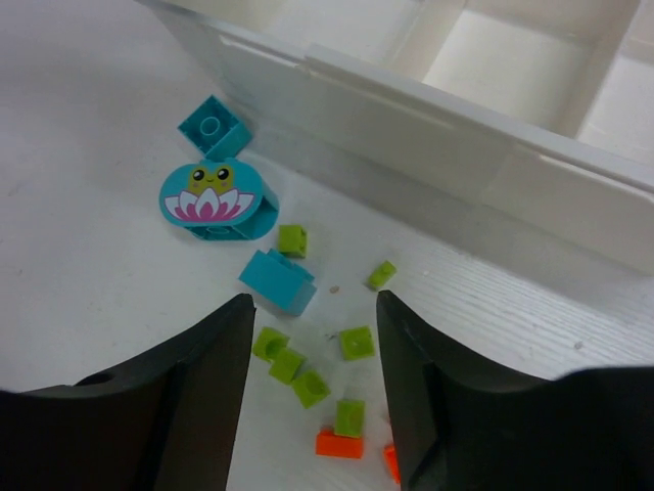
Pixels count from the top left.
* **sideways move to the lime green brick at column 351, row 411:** Right: 1.6 cm
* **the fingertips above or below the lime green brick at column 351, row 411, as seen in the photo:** Above
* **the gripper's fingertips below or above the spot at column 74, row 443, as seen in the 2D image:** Above
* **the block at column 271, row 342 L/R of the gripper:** Left
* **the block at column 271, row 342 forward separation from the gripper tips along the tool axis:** 2.0 cm
